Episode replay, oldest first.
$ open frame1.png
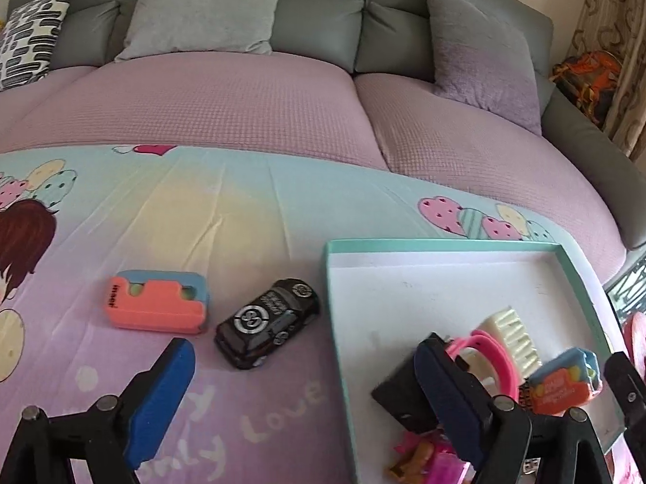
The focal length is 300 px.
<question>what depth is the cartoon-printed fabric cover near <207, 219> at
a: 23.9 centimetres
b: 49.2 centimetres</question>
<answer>a</answer>
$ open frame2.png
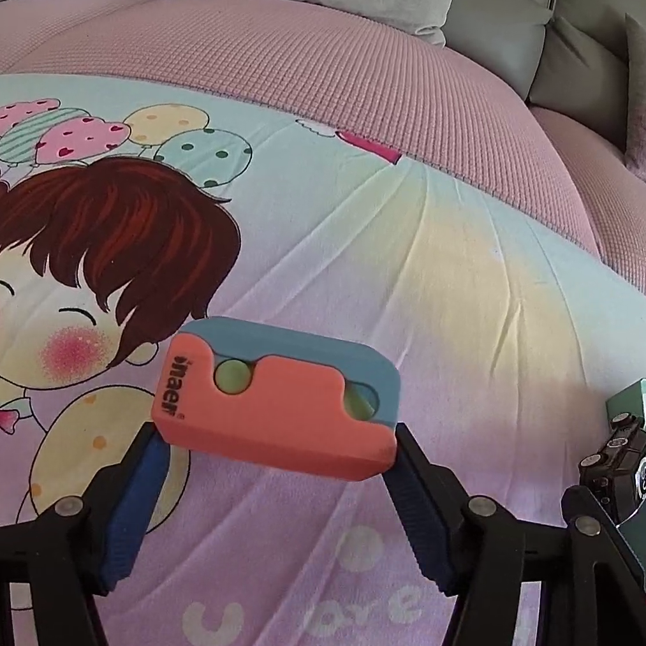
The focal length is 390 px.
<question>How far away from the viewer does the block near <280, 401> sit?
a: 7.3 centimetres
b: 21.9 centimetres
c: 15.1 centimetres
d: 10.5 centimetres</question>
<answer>d</answer>
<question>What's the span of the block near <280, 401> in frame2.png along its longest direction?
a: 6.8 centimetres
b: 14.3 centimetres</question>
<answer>a</answer>
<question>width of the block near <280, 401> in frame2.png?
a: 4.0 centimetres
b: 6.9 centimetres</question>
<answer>a</answer>
